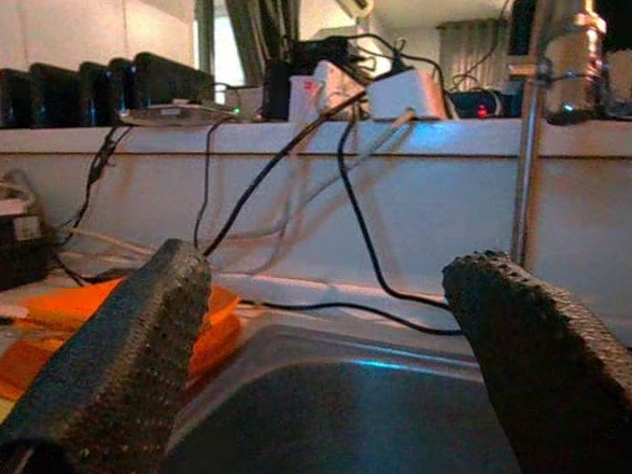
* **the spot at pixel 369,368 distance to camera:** 17 in
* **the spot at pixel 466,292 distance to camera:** 4 in
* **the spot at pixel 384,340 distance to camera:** 18 in
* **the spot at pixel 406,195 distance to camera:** 18 in
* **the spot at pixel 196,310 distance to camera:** 4 in
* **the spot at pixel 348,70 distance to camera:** 20 in
